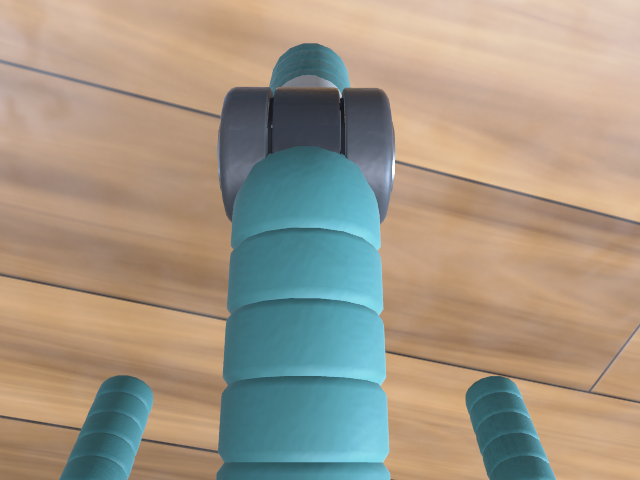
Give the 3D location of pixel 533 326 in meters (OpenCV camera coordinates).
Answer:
(0.146, 0.059, 0.390)

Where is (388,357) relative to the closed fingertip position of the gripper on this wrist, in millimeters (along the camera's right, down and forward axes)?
(51, 66, 273)

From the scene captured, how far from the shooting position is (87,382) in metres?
0.415

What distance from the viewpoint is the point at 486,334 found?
1.291ft

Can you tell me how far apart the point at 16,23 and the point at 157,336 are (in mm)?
209

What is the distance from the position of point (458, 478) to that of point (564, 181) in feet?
0.923

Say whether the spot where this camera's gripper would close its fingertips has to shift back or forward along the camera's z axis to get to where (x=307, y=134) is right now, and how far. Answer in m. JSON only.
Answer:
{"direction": "back", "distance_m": 0.080}

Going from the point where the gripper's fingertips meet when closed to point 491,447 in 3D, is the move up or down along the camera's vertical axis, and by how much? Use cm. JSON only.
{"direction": "down", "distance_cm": 3.0}

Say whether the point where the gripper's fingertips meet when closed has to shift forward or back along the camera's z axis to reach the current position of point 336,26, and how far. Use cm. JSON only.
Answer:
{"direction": "forward", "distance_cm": 15.0}

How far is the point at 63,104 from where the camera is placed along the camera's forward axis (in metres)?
0.302

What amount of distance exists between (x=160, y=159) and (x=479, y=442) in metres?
0.243

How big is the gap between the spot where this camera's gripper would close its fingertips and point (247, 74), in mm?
196

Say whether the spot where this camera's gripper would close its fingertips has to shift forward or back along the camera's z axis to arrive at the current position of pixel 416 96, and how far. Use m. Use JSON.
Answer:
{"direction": "forward", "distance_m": 0.170}

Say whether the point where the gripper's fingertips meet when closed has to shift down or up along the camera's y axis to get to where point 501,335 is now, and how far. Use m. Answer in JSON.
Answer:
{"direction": "down", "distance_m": 0.049}

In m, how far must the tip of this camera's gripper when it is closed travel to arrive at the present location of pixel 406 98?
0.200

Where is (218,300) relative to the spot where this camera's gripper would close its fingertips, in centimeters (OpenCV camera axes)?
(-6.4, 2.2, 24.3)

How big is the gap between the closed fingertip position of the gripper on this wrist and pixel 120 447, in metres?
0.052

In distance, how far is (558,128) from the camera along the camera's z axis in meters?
0.312

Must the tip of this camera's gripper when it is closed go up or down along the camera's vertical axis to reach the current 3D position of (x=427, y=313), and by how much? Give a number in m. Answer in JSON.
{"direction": "down", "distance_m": 0.032}

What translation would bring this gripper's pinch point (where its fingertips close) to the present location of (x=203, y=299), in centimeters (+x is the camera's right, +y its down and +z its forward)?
(-7.4, 2.2, 24.3)
